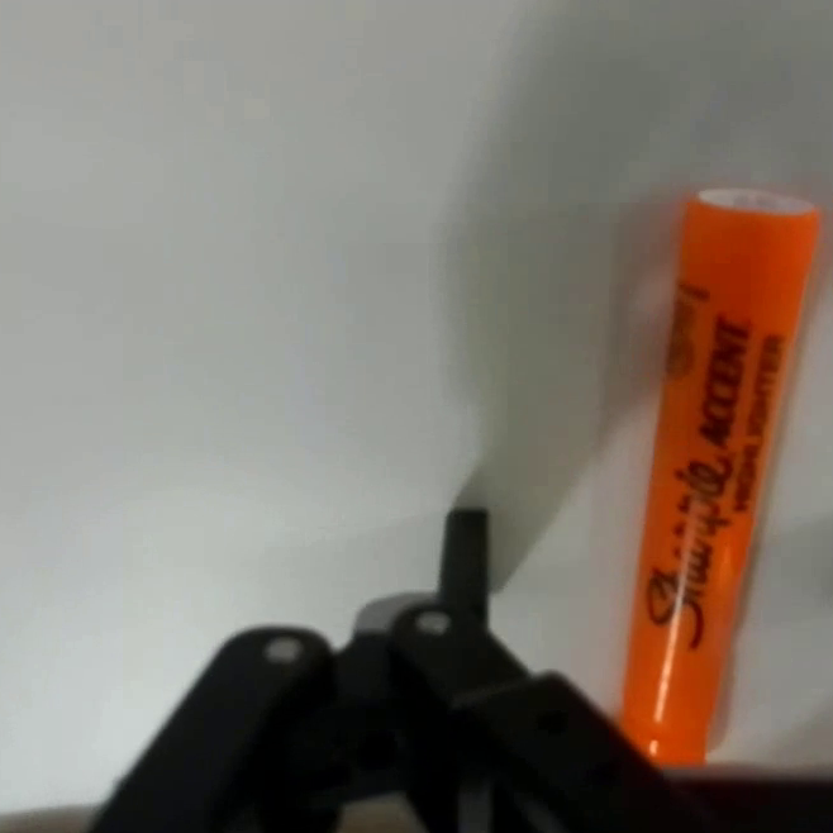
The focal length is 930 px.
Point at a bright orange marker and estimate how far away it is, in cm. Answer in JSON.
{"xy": [748, 225], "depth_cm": 12.7}
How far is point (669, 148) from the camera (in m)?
0.135
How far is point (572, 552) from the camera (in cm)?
16.4
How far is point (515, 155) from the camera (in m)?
0.135
